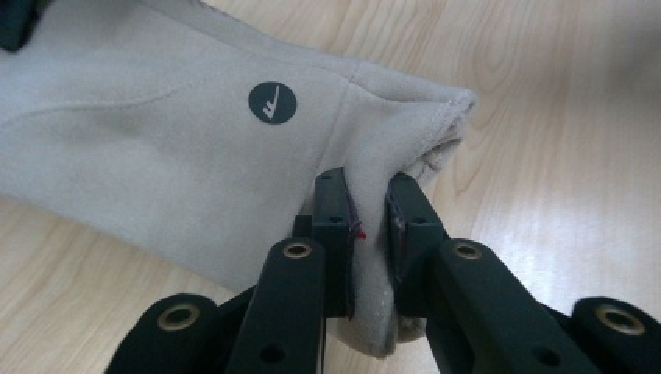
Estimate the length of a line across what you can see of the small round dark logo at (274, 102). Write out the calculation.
Real span ≈ 2.2 cm
Edges: (250, 102), (295, 102)
Span in pixels = 295 - 250 = 45 px
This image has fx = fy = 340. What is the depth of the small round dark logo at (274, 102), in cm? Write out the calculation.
Depth = focal length × real span / span in pixels = 340 × 2.2 / 45 = 16.6 cm
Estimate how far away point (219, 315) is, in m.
0.061
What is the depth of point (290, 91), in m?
0.164
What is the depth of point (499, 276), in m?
0.064
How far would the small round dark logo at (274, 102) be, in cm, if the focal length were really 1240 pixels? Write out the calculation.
Depth = focal length × real span / span in pixels = 1240 × 2.2 / 45 = 60.6 cm
